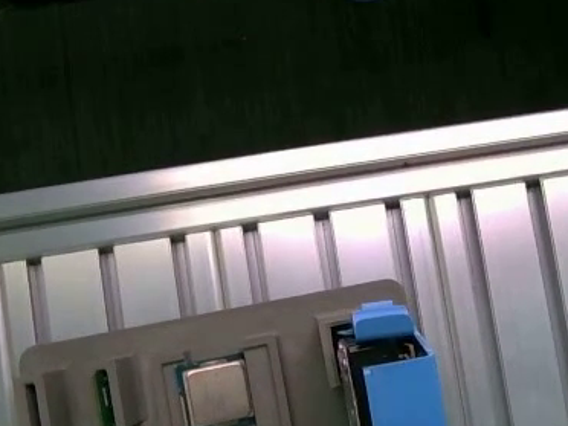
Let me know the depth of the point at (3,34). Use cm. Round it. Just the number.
126

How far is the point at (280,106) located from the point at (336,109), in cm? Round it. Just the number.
11

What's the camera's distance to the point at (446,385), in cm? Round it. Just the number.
31

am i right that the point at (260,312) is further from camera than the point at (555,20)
No.

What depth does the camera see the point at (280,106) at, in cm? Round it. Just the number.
118

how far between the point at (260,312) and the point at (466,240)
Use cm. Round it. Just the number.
12

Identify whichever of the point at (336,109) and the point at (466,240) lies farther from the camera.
point at (336,109)

